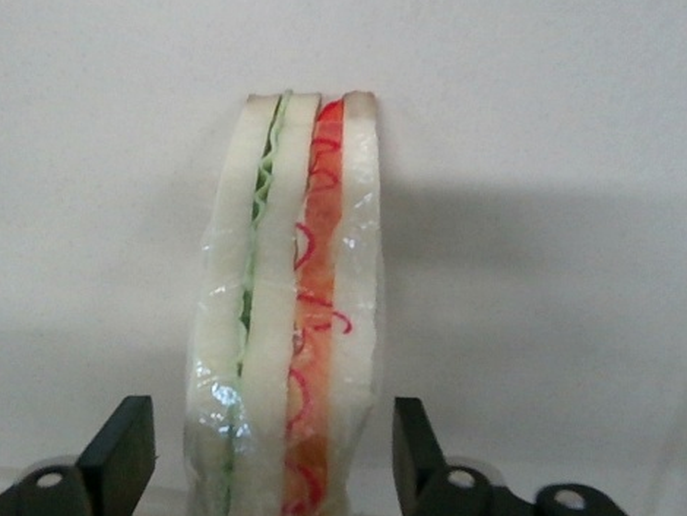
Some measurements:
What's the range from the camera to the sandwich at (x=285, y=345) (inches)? 5.6 inches or so.
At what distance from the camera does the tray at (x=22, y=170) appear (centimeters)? Its depth is about 20.4 centimeters.
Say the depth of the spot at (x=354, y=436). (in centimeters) About 14.4 centimeters.
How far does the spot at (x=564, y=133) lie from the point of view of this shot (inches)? 8.0 inches or so.
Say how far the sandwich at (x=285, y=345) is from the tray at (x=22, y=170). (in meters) About 0.134 meters apart.
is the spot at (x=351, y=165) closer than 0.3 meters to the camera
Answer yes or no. Yes
